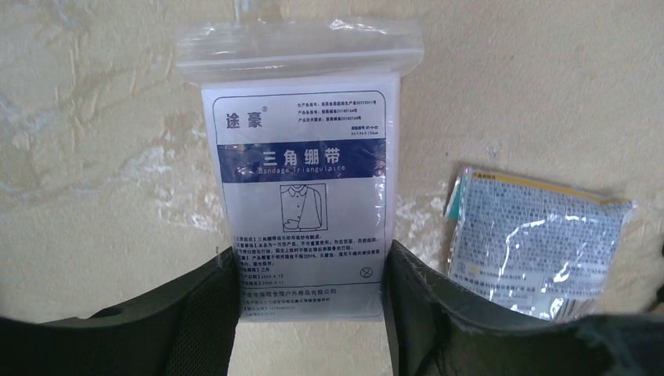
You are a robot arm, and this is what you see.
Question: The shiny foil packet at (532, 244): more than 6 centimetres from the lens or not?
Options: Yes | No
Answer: Yes

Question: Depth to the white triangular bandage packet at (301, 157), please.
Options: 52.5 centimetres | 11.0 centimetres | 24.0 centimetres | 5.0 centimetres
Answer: 11.0 centimetres

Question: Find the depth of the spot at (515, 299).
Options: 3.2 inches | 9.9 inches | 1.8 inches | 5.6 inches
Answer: 5.6 inches

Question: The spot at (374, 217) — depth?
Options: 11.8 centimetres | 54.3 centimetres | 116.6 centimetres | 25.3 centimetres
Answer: 11.8 centimetres

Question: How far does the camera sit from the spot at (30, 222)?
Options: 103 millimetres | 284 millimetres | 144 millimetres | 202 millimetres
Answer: 144 millimetres

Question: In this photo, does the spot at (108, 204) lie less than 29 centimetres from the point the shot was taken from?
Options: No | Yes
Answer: Yes

